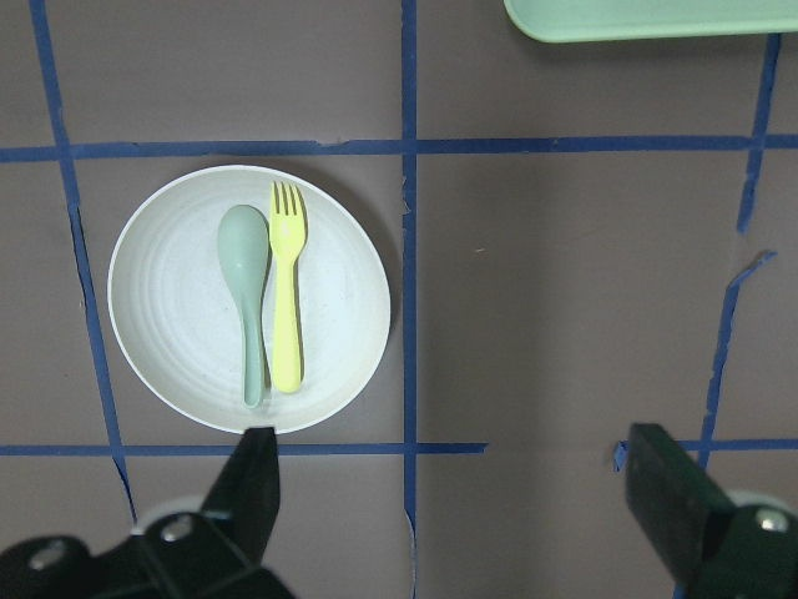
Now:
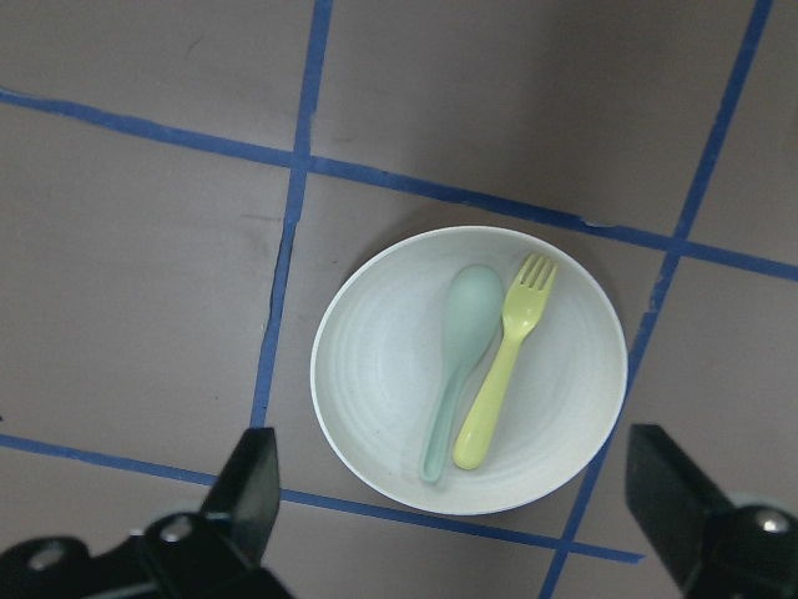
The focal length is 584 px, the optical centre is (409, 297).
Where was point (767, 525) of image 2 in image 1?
on the gripper
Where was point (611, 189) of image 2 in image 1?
[330, 110]
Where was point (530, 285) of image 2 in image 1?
[285, 212]
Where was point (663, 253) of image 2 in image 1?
[400, 156]
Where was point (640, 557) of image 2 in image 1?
[483, 445]
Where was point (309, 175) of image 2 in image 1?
[75, 162]
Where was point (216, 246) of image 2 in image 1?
[19, 241]
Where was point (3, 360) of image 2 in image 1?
out of view
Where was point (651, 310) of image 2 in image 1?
[407, 210]
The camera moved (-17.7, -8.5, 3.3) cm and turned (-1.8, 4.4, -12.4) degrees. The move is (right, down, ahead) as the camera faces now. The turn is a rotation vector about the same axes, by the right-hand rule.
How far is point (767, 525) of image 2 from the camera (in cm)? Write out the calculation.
In image 1: it moves with the camera, so can't triangulate
Estimated depth ≈ 9.6 cm
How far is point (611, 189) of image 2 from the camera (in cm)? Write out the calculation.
In image 1: (330, 110)
Lens distortion: small
Corrected for the turn = (330, 110) rotated by (1.8, -4.4, 12.4) degrees = (328, 70)
Shift in x = 328 − 611 = -283 px
Pixels from centre = 328 − 409 = -81 px
Depth = (focal length × move right − pixels from centre × move ahead) ÷ shift = (584 × (-17.7) − (-81) × 3.3) ÷ (-283) = (-10336.8 − (-267.3)) ÷ (-283) = -10069.5 ÷ (-283) = 35.6 cm
